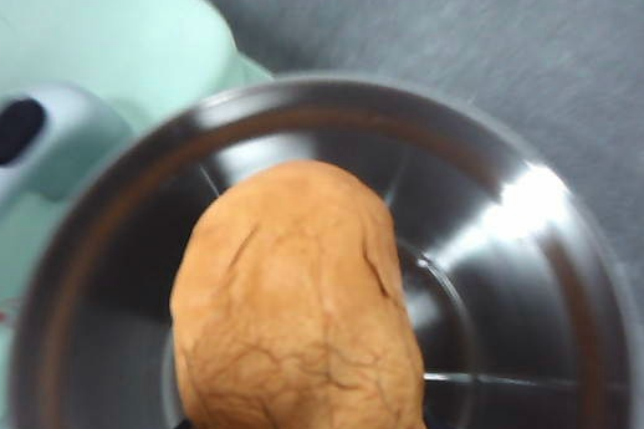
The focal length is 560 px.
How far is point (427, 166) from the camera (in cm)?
16.7
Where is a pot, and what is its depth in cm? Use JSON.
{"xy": [522, 307], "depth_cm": 16.7}
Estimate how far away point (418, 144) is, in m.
0.163
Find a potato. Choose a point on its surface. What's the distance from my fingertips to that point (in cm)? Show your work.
Where the fingertips would meet: pixel (312, 428), depth ≈ 12.3 cm
Potato: pixel (299, 371), depth ≈ 9.6 cm
Ahead = object depth - fingertip depth = 9.6 - 12.3 = -2.7 cm
Right of the fingertips ≈ -0.3 cm
Down from the fingertips ≈ -1.6 cm
Distance = sqrt(ahead^2 + right^2 + down^2) = sqrt((-2.7)^2 + (-0.3)^2 + (-1.6)^2) = 3.2 cm
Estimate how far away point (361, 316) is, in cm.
9.9
